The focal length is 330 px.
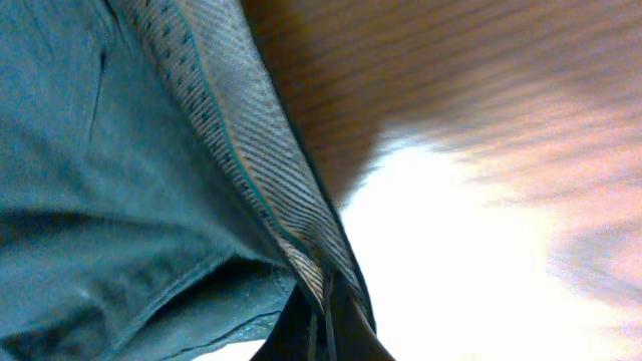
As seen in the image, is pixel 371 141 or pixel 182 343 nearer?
pixel 371 141

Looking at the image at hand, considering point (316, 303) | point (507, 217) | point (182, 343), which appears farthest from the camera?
point (182, 343)

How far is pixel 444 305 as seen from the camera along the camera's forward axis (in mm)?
151

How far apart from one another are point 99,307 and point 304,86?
0.188m

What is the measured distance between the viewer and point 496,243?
13.3cm

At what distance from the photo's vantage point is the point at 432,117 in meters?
0.117

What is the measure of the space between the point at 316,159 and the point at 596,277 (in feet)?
0.403

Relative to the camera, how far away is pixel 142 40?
127 mm

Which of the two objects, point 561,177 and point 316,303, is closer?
point 316,303

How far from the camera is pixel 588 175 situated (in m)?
0.115

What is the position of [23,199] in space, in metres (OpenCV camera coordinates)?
(-0.159, 0.011, 0.174)

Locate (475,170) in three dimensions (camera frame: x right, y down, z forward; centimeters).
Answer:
(5.9, -0.3, 12.2)

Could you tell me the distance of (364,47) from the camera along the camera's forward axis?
112mm

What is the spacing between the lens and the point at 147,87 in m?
0.135

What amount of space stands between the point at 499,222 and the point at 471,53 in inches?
2.60

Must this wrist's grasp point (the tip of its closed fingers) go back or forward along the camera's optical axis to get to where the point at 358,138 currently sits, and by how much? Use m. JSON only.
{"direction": "forward", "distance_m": 0.031}

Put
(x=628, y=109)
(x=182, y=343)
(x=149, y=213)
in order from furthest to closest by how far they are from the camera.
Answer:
(x=182, y=343) → (x=149, y=213) → (x=628, y=109)

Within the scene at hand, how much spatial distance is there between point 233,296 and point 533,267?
5.46 inches

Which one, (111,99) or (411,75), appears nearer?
(411,75)

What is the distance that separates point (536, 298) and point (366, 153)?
0.322 ft

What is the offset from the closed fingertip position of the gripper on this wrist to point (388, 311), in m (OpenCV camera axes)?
(0.035, 0.030, 0.064)

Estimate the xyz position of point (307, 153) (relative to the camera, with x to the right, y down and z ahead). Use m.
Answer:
(-0.004, -0.010, 0.132)

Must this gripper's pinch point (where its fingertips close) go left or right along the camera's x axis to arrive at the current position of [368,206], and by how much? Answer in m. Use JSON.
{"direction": "right", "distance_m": 0.022}

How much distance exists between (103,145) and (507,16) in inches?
6.71

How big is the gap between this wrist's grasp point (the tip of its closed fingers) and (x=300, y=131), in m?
0.064

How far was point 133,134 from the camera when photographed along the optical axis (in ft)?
0.475

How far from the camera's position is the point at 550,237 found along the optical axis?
0.127 meters
